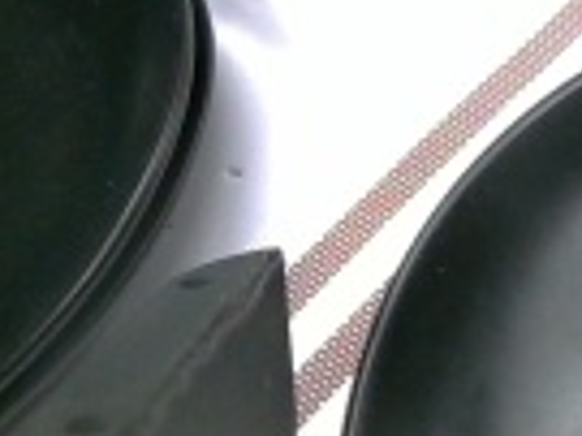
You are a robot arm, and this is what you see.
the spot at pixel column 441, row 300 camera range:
186 mm
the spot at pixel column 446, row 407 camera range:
177 mm
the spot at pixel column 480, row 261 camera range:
189 mm
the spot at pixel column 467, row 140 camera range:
236 mm
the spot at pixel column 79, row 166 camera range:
250 mm
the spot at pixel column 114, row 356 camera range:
85 mm
